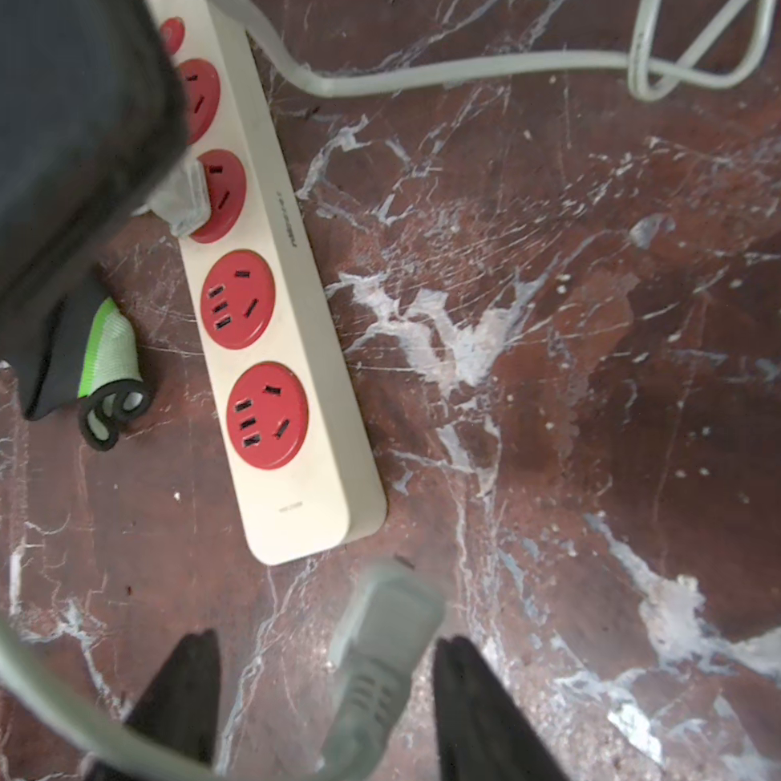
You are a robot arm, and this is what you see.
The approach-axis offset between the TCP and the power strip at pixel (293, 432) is 96 millimetres.
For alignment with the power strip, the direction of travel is left.
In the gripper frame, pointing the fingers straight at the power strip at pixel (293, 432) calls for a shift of 11 millimetres to the left and 23 millimetres down.
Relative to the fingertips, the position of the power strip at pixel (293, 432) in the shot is higher.
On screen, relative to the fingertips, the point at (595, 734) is lower.
